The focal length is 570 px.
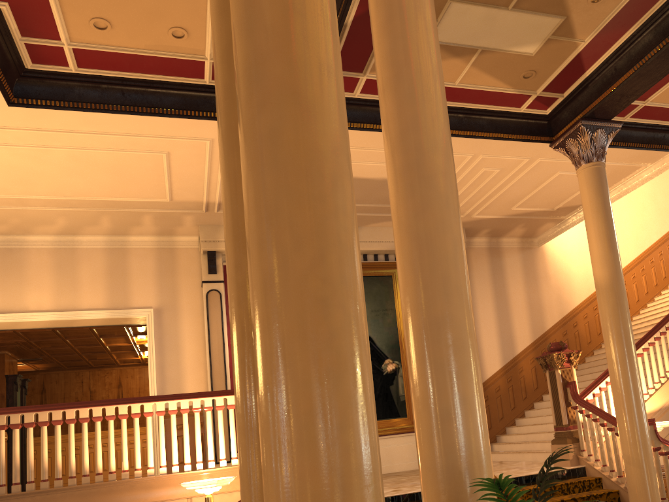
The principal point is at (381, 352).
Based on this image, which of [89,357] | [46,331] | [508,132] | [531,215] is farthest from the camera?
[89,357]

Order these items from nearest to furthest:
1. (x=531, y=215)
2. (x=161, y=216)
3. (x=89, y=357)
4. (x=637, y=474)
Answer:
1. (x=637, y=474)
2. (x=161, y=216)
3. (x=531, y=215)
4. (x=89, y=357)

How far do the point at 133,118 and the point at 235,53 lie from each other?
5.87 m

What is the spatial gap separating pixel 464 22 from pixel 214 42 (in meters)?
3.85

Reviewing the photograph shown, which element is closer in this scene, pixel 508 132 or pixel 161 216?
pixel 508 132

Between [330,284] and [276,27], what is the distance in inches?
32.0

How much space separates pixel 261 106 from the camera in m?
1.69

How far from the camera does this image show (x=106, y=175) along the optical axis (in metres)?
8.04

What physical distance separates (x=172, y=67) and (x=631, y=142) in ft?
20.2

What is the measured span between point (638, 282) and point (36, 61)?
504 inches

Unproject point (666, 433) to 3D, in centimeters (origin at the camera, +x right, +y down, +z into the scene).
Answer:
(436, 123, 861)

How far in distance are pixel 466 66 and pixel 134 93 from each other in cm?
360

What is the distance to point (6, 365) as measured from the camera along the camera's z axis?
37.5 feet

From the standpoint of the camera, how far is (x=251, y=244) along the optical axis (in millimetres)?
1686

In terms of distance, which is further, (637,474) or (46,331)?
(46,331)

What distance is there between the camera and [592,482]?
7.41m

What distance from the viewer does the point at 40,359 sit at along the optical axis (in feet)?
41.8

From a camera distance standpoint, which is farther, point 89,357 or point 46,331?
point 89,357

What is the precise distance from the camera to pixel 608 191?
7283 millimetres

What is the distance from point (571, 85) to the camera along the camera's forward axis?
6950 millimetres

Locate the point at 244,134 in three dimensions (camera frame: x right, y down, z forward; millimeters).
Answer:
(-423, -664, 1737)

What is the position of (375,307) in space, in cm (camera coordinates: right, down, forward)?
(-8, -89, 1131)

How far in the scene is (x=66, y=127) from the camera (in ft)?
22.4
